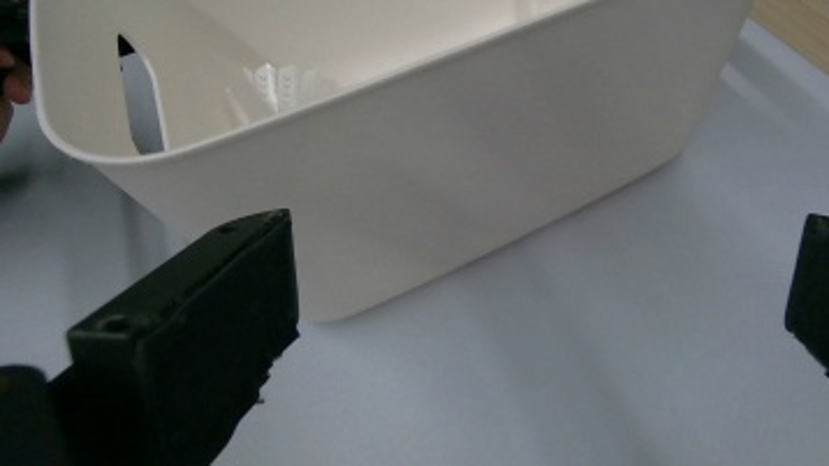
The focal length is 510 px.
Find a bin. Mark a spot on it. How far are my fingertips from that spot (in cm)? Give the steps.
Where the fingertips would meet: pixel (529, 217), depth ≈ 11.2 cm
Bin: pixel (487, 128), depth ≈ 17.1 cm
Forward = object depth − fingertip depth = 17.1 − 11.2 = 5.9 cm
Right of the fingertips ≈ -1.0 cm
Down from the fingertips ≈ -2.6 cm
Total distance = √(forward² + right² + down²) = √(5.9² + (-1.0)² + (-2.6)²) = 6.5 cm
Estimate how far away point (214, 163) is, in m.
0.13
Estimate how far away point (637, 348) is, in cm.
23.4
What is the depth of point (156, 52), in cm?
22.7
